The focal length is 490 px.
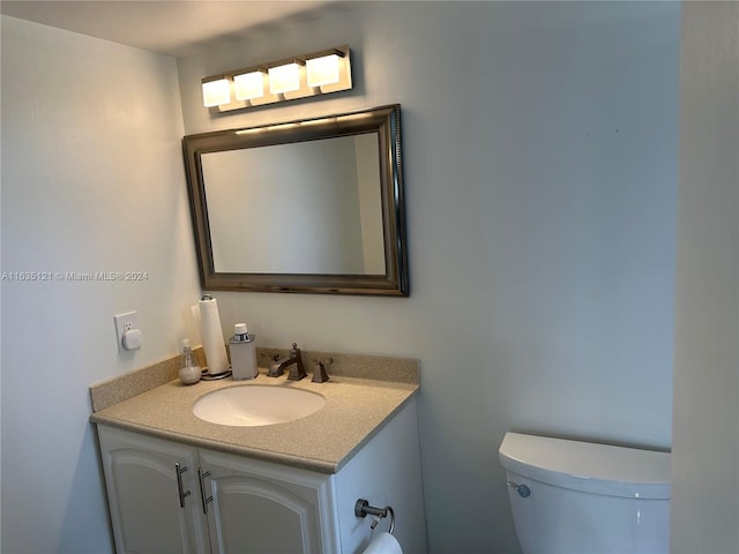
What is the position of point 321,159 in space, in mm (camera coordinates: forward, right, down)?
(1701, -165, -404)

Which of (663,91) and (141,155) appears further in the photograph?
(141,155)

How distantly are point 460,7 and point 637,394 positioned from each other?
123 centimetres

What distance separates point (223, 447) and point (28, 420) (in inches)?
24.6

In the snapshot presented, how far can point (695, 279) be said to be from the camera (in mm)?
633

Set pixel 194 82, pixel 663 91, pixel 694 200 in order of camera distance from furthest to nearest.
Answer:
pixel 194 82 → pixel 663 91 → pixel 694 200

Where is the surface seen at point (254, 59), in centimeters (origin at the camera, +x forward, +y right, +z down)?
(176, -41, -78)

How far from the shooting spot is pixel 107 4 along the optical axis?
138cm

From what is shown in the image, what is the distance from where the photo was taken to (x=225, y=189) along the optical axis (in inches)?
74.8

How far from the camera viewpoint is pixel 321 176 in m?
1.71

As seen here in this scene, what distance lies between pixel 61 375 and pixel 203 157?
0.91 meters

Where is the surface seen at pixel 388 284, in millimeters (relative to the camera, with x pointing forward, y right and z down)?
(1654, 64, 25)

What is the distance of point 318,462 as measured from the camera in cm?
121

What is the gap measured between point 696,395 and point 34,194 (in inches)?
66.2

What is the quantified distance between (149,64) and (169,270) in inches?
29.9

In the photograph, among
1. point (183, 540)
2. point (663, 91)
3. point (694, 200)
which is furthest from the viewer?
point (183, 540)

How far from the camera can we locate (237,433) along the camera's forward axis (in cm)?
140

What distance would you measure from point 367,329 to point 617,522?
91cm

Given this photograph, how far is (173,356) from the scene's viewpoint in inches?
75.2

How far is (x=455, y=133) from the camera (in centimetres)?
150

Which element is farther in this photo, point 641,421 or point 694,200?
point 641,421

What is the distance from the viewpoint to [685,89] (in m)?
0.66

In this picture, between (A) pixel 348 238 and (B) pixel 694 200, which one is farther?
(A) pixel 348 238
